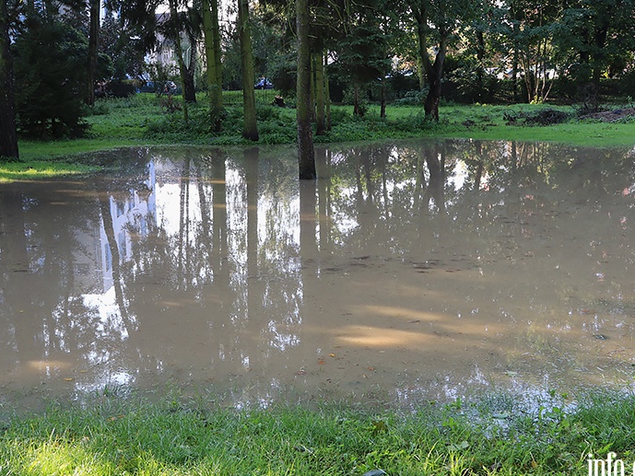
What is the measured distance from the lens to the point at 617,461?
3301 millimetres

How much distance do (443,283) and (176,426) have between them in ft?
12.5

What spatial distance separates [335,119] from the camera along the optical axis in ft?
83.4

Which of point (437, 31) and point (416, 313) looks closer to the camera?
point (416, 313)

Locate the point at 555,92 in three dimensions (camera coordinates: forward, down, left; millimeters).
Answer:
(37949, -8197, -13382)

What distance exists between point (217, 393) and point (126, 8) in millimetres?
20940

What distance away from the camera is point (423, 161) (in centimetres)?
1683

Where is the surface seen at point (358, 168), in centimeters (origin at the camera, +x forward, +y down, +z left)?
(1542, -158, -93)

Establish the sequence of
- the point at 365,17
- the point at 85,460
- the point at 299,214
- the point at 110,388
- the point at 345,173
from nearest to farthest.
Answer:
the point at 85,460 < the point at 110,388 < the point at 299,214 < the point at 345,173 < the point at 365,17

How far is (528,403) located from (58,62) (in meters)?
19.5

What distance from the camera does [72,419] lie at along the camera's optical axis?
388cm

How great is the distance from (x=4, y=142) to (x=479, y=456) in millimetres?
15580

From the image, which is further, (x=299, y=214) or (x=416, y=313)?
(x=299, y=214)

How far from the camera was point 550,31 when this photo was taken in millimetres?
30809

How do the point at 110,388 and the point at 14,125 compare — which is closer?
the point at 110,388

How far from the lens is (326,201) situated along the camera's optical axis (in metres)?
11.6

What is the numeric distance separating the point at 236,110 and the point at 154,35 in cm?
391

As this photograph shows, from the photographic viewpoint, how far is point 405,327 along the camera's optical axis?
567 cm

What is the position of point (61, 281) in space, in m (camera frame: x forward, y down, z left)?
(7.26, 0.46, 2.75)

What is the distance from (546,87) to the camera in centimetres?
3763

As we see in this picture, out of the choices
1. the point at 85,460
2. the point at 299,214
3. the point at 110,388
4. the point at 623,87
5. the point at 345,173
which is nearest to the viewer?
the point at 85,460

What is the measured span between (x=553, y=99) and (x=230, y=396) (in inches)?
1458

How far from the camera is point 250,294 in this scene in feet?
22.2
